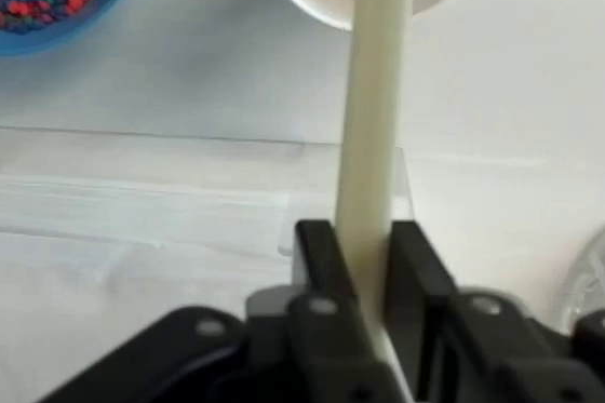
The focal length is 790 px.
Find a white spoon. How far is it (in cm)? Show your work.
Location: (375, 61)
Opposite edges: (345, 104), (399, 108)
Span in pixels = sqrt((399 - 345)^2 + (108 - 104)^2) = 54 px
Actual span ≈ 1.0 cm
Distance from the camera = focal length * actual span / span in pixels = 790 * 1.0 / 54 = 14.6 cm
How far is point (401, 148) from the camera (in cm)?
44.1
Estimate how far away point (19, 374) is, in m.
0.297
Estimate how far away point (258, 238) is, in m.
0.382
